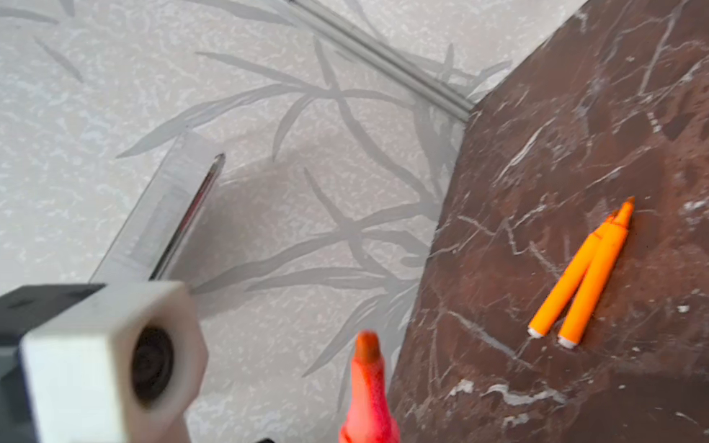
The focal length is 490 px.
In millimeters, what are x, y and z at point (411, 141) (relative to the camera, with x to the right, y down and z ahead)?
(108, -132, 882)

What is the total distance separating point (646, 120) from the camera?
1.250ft

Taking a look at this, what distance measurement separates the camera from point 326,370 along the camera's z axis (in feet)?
2.453

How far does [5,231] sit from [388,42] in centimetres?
58.8

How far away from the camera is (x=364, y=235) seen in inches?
32.13

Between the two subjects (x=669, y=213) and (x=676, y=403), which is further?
(x=669, y=213)

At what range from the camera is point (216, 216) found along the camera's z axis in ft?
2.496

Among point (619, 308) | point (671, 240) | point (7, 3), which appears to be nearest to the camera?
point (671, 240)

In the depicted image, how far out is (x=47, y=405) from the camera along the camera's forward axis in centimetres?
11.9

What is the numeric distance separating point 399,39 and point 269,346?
515mm

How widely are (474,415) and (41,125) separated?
64.5 centimetres

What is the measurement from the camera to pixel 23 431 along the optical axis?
12.4 centimetres

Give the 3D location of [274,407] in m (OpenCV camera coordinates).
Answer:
(-0.105, 0.249, 0.718)

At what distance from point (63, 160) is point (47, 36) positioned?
163 millimetres

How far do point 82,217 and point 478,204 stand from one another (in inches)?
20.26

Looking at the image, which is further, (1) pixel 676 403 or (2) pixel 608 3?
(2) pixel 608 3

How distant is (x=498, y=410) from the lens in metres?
0.421

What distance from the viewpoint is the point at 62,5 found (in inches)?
30.53

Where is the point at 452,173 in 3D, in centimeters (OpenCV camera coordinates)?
(17.2, -7.5, 81.8)

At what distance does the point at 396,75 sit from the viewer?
0.887 meters

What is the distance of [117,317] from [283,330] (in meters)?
0.639

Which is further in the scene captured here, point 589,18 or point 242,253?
point 242,253

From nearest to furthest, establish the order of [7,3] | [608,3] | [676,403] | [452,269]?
[676,403] → [608,3] → [452,269] → [7,3]
